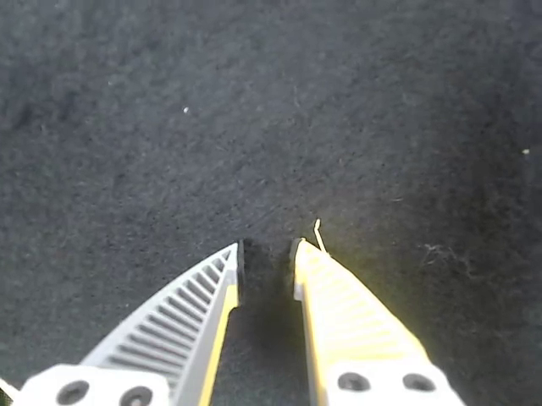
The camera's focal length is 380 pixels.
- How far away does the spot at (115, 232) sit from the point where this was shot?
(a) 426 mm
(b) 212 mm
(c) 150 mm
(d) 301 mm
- (c) 150 mm
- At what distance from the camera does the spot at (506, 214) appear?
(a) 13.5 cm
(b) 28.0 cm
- (a) 13.5 cm
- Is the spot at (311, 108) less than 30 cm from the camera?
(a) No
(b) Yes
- (b) Yes
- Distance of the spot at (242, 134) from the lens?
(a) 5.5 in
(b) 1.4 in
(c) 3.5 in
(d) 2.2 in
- (a) 5.5 in
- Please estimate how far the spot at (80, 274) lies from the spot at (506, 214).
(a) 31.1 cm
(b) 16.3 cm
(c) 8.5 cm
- (b) 16.3 cm
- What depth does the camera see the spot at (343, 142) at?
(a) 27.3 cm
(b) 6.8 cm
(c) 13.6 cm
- (c) 13.6 cm
